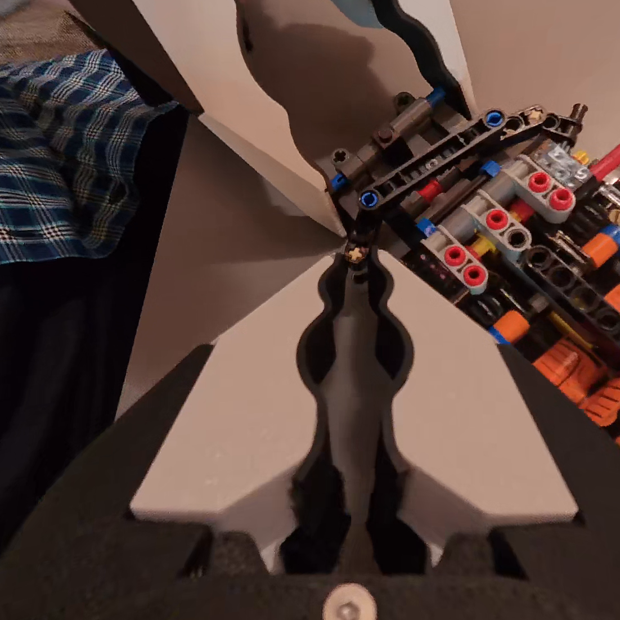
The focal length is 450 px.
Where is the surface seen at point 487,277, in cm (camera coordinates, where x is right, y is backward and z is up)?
(5.1, -12.4, 1.0)

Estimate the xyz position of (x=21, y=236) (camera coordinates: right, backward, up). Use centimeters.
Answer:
(-13.4, -22.8, 3.6)

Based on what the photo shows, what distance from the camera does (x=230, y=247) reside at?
0.624 feet

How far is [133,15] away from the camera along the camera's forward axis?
0.126 meters

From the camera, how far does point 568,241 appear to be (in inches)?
4.83

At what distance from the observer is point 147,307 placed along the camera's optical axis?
194 millimetres

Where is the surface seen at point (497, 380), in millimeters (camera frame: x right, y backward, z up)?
(36, -83, -13)

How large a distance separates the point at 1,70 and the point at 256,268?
0.997 feet

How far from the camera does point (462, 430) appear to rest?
74 mm

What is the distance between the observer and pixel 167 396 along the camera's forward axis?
0.277 feet

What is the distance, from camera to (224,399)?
83 millimetres

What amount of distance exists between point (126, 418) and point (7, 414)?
0.170 metres

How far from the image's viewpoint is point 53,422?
0.749 ft

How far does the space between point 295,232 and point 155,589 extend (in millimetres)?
142

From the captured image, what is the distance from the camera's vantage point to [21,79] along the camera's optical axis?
326 mm
